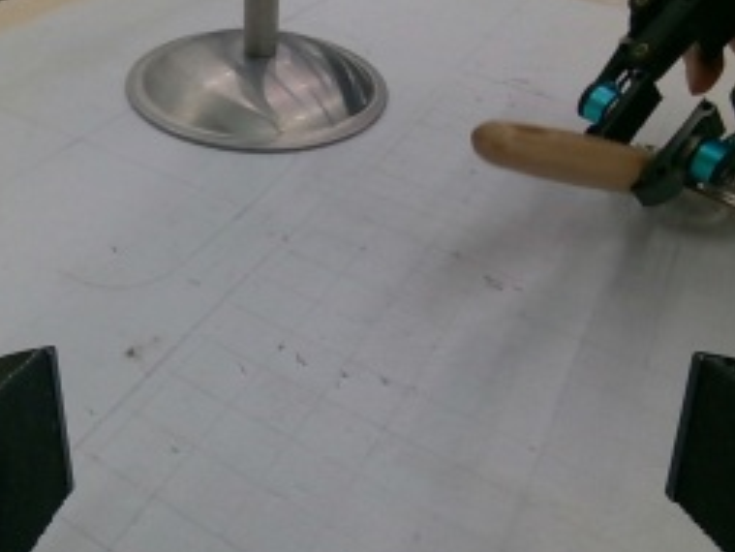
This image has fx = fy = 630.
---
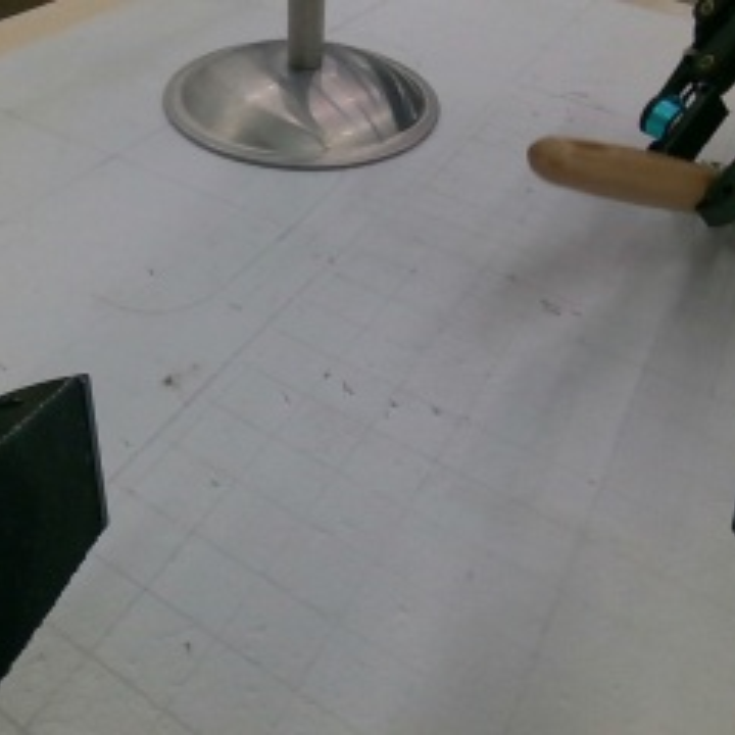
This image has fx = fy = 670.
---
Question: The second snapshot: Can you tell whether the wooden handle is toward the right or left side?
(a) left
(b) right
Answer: (b) right

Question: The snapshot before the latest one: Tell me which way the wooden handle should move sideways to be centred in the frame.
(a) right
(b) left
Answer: (b) left

